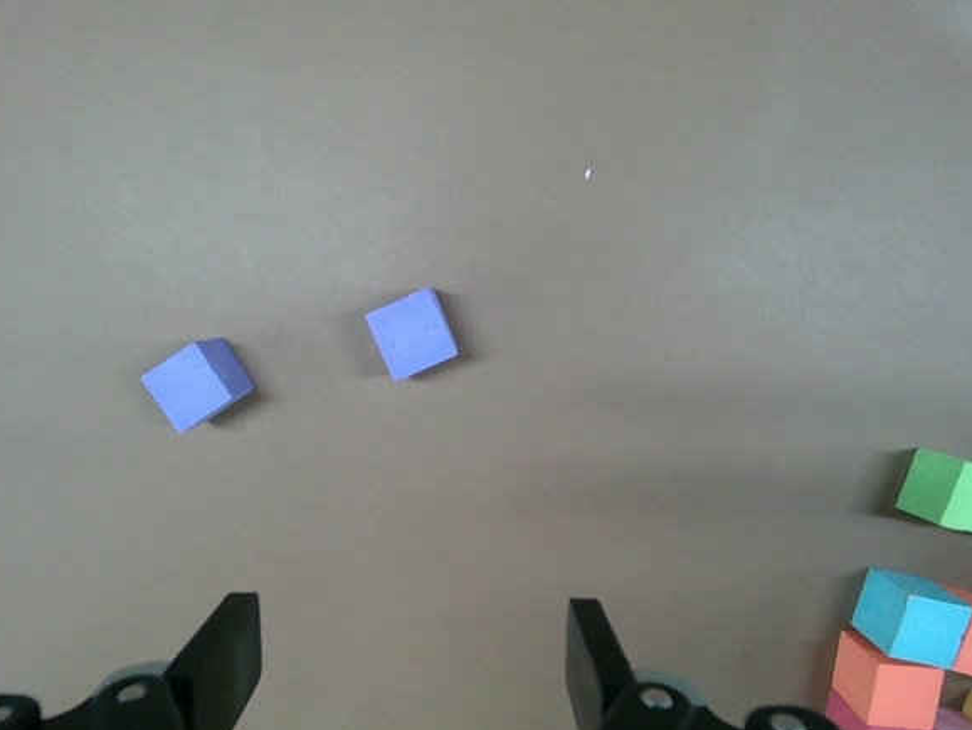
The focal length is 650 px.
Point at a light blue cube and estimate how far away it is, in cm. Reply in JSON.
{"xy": [200, 380], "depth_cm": 56.1}
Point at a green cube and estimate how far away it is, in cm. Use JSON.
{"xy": [944, 490], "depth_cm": 56.5}
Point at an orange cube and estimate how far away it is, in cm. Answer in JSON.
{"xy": [892, 692], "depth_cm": 58.8}
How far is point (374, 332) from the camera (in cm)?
54.9
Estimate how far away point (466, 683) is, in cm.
66.0
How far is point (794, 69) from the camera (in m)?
0.564
